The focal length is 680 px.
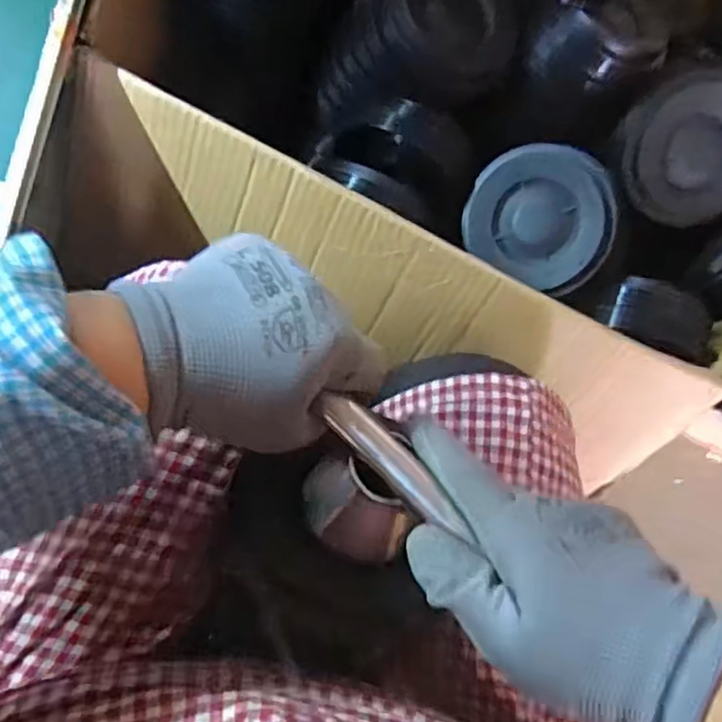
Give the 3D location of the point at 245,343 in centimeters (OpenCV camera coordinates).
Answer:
(-4.6, -0.7, 27.5)

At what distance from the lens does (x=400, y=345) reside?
0.60 meters

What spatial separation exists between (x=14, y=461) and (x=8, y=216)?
296mm

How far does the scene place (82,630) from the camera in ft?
1.16

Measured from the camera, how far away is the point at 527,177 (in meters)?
0.56

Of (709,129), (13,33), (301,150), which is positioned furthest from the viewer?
(301,150)

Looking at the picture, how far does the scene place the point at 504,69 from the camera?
57.6 centimetres

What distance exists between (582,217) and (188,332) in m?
0.38

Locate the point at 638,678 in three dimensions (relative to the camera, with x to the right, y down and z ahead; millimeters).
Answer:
(99, 113, 236)

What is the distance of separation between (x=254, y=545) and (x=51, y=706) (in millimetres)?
129

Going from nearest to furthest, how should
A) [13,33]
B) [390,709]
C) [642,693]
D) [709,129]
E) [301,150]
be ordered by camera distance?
1. [642,693]
2. [390,709]
3. [13,33]
4. [709,129]
5. [301,150]

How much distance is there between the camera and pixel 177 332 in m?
0.27

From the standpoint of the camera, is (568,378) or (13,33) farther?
(568,378)

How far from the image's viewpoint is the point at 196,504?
37.4cm

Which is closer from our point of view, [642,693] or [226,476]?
[642,693]

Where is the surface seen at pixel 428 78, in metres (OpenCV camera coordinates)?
(0.057, -0.235, 0.575)

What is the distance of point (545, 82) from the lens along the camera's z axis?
0.58 metres

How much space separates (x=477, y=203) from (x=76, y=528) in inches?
15.52

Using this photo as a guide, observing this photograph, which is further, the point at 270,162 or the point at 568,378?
the point at 568,378

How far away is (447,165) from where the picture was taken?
1.970 feet

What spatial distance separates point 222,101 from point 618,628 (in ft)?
1.75

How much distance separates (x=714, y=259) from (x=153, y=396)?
51.9 centimetres

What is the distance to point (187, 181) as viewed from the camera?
54.9 cm
